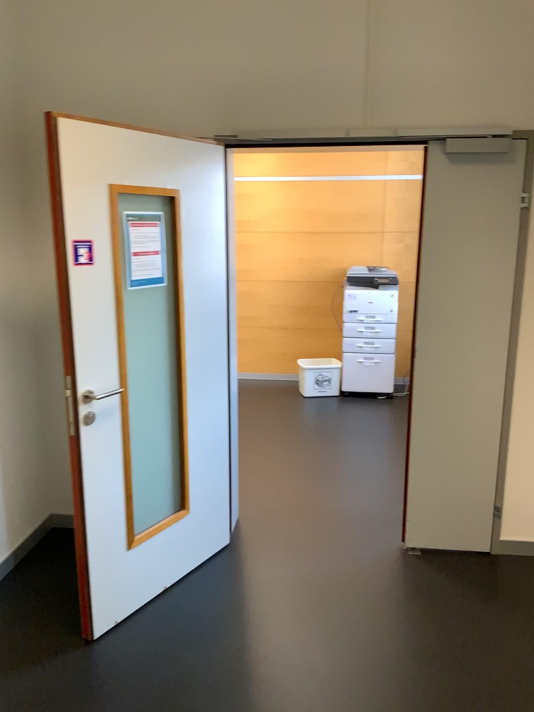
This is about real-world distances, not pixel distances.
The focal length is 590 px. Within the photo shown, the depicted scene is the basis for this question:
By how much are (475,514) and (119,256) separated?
2.14 metres

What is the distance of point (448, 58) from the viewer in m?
2.61

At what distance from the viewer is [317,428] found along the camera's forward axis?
16.1ft

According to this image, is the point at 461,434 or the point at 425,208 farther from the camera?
the point at 461,434

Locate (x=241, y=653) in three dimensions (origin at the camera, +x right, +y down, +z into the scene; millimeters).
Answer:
(-93, 1188, 2309)

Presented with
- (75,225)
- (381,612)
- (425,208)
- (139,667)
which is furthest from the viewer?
(425,208)

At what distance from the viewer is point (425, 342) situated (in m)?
2.86

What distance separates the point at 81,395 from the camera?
7.17ft

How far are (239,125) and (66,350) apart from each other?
1341mm

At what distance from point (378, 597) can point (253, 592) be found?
561 millimetres

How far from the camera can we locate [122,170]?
222cm

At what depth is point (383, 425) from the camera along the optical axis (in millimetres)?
4949

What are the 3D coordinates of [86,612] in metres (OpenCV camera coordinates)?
(-0.72, 1.05, 2.37)

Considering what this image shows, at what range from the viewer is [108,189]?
85.7 inches

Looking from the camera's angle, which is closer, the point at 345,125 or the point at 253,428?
the point at 345,125

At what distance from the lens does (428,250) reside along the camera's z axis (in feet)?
9.05

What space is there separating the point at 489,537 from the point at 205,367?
5.49ft

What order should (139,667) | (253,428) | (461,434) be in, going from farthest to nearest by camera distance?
(253,428), (461,434), (139,667)

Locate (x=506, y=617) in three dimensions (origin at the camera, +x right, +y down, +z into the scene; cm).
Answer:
(102, 114, 251)

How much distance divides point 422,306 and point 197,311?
1066 mm

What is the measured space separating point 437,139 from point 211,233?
1.10 metres

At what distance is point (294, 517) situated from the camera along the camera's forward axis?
3396 millimetres

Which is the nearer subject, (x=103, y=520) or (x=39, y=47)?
(x=103, y=520)
